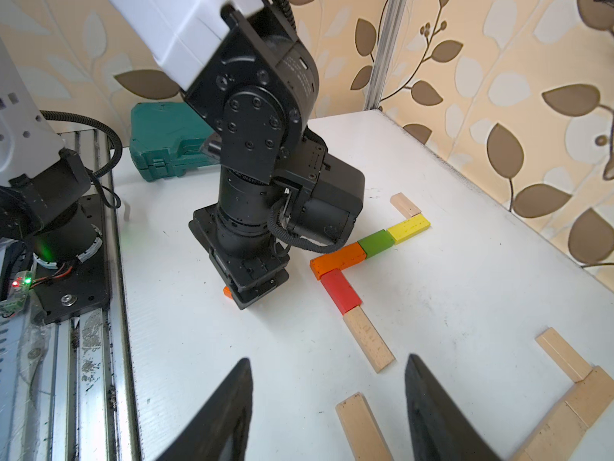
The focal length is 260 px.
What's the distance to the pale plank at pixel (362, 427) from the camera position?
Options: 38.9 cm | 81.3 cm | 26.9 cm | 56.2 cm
26.9 cm
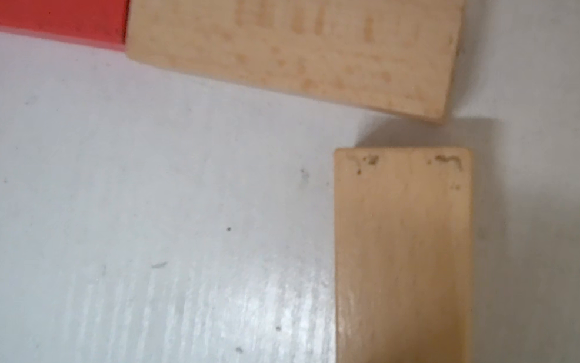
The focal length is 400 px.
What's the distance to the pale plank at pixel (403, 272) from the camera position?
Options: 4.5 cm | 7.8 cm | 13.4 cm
7.8 cm
